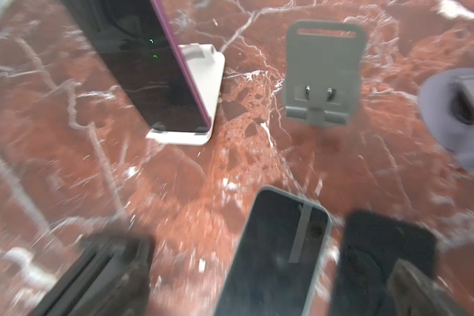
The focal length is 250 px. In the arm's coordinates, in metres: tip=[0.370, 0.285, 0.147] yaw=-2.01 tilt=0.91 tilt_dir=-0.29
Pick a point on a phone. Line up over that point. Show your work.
Phone: at (131, 51)
Spot straight below the gripper: (293, 259)
Error right in the image ≈ -0.107 m
Error up in the image ≈ 0.138 m
Image right, in the arm's axes = (cos(yaw), sin(yaw)) = (cos(-2.01), sin(-2.01)) = (-0.425, -0.905)
Image up, in the arm's axes = (-sin(yaw), cos(yaw)) = (0.905, -0.425)
Move = error right × image right + error up × image up = -0.107 × (-0.425, -0.905) + 0.138 × (0.905, -0.425) = (0.170, 0.038) m
New position = tip + move = (0.370, 0.285) + (0.170, 0.038) = (0.540, 0.323) m
Distance to move = √(0.170² + 0.038²) = 0.174 m
Lined up before the move (within 0.02 m)? 0.174 ≥ 0.02, so no
